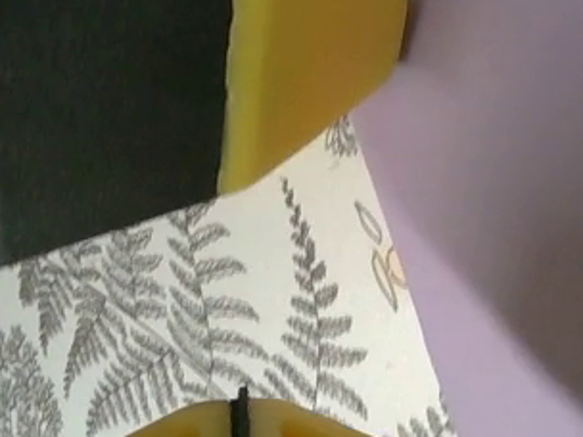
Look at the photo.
- What depth does the camera see the surface at (81, 194) at (m)? Roughly is fine. Just the number.
= 0.09
- From the camera, how far is the surface at (202, 161) (m)? Roughly is fine. Just the number.
= 0.09
- Estimate the distance between the camera and the surface at (486, 91). Report lengths in m. Roughly is fine. Just the number.
= 0.11
- Please tell me the depth of the surface at (582, 301) as seen from the camera. Report lengths in m. Roughly is fine. Just the number.
= 0.11
- Which is the closer of the two, the surface at (244, 301) or the surface at (127, 175)?
= surface at (127, 175)
